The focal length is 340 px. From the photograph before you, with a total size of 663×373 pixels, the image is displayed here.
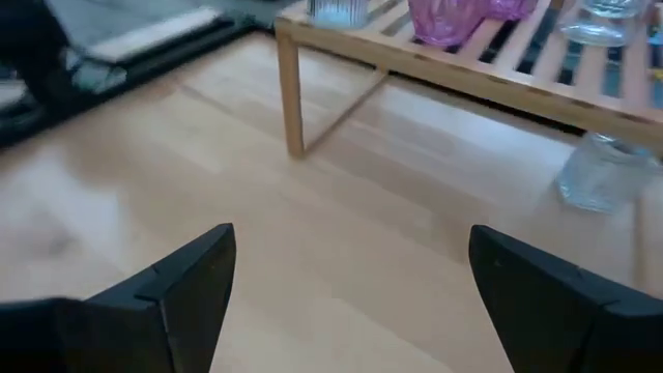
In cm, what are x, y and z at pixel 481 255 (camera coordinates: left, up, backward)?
(-4.4, -2.0, -9.7)

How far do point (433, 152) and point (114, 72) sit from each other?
1.621 feet

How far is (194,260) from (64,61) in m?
0.525

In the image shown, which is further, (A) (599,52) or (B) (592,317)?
(A) (599,52)

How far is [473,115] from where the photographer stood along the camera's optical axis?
480 millimetres

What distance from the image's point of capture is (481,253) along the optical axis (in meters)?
0.097

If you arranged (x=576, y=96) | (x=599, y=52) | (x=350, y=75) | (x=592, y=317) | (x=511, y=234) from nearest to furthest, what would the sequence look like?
(x=592, y=317)
(x=576, y=96)
(x=599, y=52)
(x=511, y=234)
(x=350, y=75)

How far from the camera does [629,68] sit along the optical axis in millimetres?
232

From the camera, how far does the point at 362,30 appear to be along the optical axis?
276 mm

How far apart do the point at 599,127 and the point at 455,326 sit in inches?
7.11

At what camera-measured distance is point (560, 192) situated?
380mm

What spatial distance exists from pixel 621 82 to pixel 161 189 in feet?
1.385

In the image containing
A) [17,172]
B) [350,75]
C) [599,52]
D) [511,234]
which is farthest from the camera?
[350,75]

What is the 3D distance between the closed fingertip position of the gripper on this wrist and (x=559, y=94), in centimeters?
18.8

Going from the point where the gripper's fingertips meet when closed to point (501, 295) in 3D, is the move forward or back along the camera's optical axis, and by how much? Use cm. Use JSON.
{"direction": "back", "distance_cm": 2.1}

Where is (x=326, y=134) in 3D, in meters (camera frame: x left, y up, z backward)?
(0.004, 0.070, -0.448)

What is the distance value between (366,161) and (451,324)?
0.680ft

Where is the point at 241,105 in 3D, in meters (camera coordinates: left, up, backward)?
(0.130, 0.120, -0.494)

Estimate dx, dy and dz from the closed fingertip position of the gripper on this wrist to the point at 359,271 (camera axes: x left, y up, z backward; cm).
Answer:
(-1.7, -6.0, -20.2)

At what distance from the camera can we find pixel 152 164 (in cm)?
40.7

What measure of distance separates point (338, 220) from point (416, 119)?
8.21 inches

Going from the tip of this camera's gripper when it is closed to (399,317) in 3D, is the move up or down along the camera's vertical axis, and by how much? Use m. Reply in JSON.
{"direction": "down", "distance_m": 0.092}

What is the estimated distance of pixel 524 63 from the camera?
0.806ft

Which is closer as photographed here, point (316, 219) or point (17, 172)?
point (316, 219)

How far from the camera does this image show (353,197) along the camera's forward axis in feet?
1.228

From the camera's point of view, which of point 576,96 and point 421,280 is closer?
point 576,96

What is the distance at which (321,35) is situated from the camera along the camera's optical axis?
28.5 centimetres
